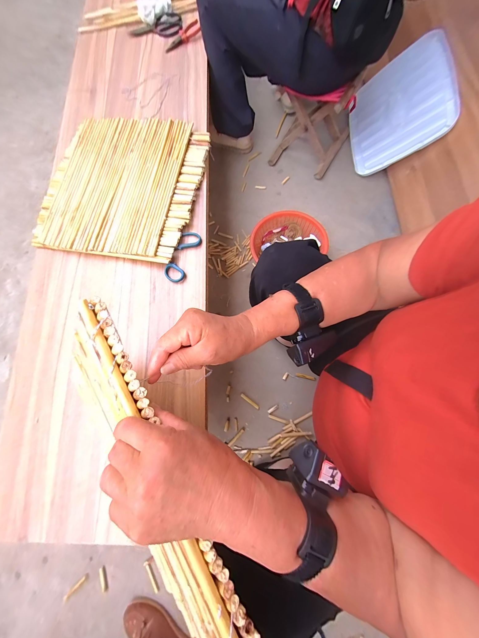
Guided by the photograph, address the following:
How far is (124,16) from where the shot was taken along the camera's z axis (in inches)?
32.67

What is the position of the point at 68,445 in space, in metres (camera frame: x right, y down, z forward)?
(-0.397, 0.297, 0.502)

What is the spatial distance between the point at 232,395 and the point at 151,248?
1.737 ft

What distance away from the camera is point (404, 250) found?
0.26 m

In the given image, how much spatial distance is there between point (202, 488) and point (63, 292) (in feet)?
2.14

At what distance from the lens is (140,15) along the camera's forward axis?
2.656 feet

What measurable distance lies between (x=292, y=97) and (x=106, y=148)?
25.75 inches

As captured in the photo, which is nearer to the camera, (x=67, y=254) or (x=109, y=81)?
(x=67, y=254)

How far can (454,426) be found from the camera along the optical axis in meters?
0.18

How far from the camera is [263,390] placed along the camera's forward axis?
0.75 meters

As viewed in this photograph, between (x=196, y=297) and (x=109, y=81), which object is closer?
(x=196, y=297)

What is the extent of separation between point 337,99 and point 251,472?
3.384ft

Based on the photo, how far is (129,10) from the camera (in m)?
0.84

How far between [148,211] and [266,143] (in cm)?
70.9

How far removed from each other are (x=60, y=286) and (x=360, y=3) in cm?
102.5

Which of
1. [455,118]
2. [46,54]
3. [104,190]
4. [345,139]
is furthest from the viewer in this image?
[46,54]

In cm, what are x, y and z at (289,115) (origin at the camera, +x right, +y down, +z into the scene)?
(22.7, -93.0, 99.6)

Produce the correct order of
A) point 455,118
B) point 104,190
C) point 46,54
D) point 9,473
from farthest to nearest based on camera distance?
point 46,54 → point 455,118 → point 104,190 → point 9,473

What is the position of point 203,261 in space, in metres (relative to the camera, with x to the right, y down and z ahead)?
(-0.094, -0.149, 0.566)

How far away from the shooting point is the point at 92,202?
2.041 ft

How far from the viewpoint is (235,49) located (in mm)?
706

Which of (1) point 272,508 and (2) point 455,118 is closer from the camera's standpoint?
(1) point 272,508

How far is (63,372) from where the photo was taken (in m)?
0.54
